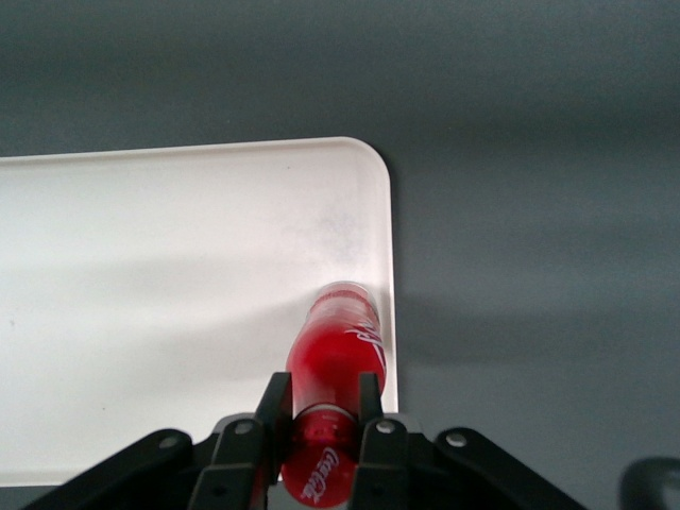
the point at x=328, y=476 depth: 13.0 centimetres
depth to the point at x=146, y=137: 30.0 centimetres
depth at the point at x=425, y=236: 30.4 centimetres
nearer to lens (the point at x=604, y=149 / the point at x=125, y=449): the point at x=125, y=449
the point at x=425, y=236 to the point at x=125, y=449 straight line: 24.2 centimetres
the point at x=210, y=291 depth estimate: 31.5 centimetres
sensor-to-point at x=73, y=202 distance: 30.8 centimetres
